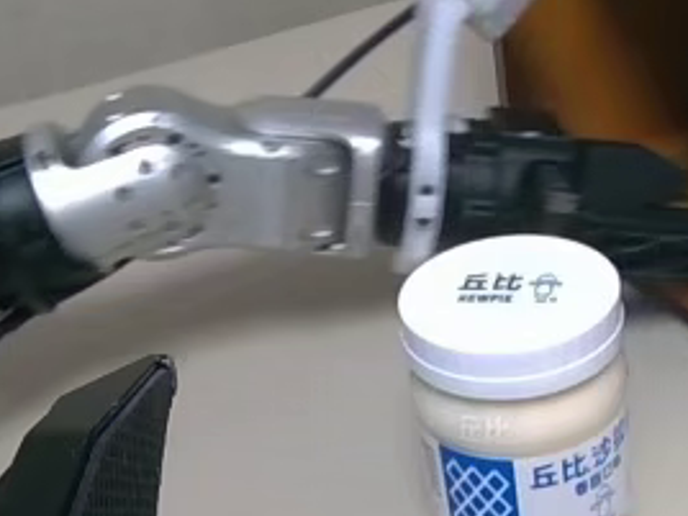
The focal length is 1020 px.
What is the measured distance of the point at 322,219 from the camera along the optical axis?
0.35 m

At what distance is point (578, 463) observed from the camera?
242 mm

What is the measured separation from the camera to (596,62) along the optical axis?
413 millimetres

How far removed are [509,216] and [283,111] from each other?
0.09m

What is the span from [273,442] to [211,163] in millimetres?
96

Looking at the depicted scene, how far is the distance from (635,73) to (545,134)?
0.09 metres

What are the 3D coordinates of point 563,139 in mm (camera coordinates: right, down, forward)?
(76, -40, 350)

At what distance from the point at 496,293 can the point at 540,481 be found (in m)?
0.05

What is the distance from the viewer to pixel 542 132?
0.36 metres

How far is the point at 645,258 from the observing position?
34.4 centimetres

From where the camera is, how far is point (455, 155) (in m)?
0.35

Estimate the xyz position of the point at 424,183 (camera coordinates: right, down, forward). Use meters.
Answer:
(0.027, -0.024, 0.340)

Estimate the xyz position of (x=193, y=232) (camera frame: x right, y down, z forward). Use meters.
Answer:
(-0.051, -0.008, 0.347)

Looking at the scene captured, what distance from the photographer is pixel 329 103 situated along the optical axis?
1.171 feet

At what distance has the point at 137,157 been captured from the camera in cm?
33.0

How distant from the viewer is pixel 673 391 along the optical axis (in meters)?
0.33
